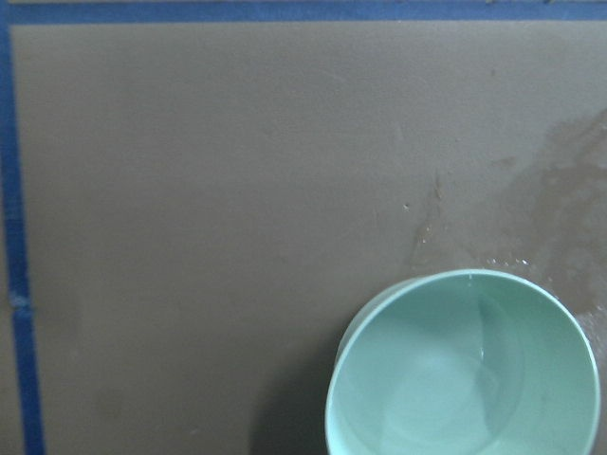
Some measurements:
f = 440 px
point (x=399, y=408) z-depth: 8.7 inches
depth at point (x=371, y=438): 8.6 inches
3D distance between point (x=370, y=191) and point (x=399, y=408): 4.3 inches
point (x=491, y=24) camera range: 8.5 inches
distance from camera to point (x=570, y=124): 8.8 inches
